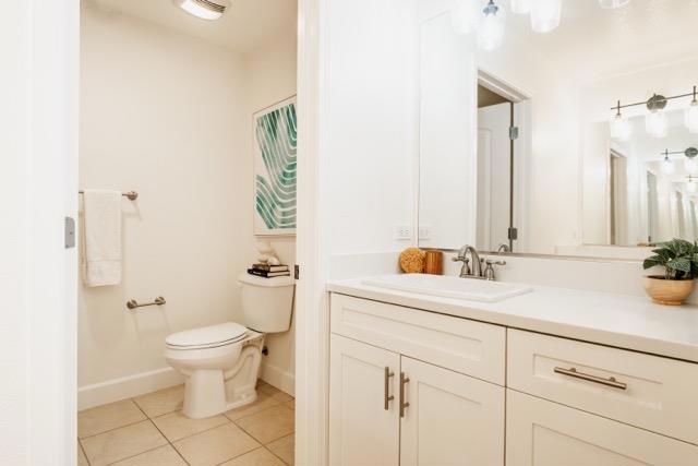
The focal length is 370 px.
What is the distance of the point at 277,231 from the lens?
2455 millimetres

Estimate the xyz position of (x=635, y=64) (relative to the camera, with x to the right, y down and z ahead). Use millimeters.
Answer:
(979, -574, 1251)

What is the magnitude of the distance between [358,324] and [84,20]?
2.36 metres

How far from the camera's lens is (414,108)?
1.84m

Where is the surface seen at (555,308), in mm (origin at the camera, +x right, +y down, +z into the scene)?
(568, 207, 1005)

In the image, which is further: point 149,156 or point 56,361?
point 149,156

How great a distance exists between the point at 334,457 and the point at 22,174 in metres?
1.29

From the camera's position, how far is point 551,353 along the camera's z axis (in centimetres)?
86

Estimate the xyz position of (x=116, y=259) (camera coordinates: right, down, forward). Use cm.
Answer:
(-138, 15, 216)

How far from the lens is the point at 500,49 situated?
160 cm

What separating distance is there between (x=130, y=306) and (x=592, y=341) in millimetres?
2401

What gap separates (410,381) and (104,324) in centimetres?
198

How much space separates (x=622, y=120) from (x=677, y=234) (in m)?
0.42

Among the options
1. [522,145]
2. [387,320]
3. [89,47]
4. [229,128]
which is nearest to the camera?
[387,320]

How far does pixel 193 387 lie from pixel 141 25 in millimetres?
2263

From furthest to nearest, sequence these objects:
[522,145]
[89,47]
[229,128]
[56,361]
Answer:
[229,128] → [89,47] → [522,145] → [56,361]

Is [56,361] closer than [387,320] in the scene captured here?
Yes

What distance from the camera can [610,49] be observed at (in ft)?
4.26

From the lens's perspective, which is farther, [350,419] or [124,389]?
[124,389]

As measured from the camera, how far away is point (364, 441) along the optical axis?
1271 millimetres

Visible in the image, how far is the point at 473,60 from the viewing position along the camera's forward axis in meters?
1.69

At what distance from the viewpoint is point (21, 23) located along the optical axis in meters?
0.71

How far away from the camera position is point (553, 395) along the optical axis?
85 cm
